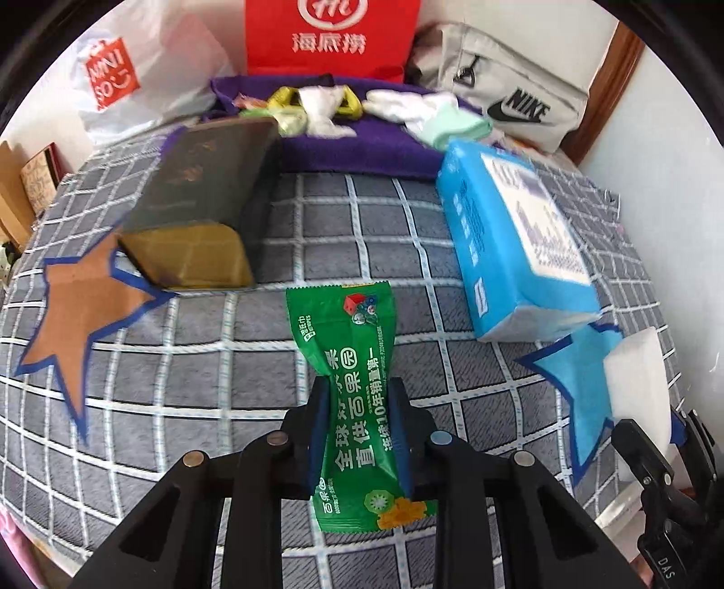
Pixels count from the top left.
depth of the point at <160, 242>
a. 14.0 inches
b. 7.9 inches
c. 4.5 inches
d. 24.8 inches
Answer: c
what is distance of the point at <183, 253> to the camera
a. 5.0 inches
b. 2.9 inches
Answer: a
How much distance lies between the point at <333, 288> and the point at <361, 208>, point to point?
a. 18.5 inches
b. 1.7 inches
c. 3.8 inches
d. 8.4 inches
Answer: c
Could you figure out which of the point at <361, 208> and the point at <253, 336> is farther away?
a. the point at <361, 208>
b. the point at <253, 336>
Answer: a
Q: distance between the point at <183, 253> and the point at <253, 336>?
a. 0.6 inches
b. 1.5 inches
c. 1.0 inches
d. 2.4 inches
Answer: d
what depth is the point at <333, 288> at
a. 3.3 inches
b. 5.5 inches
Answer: b
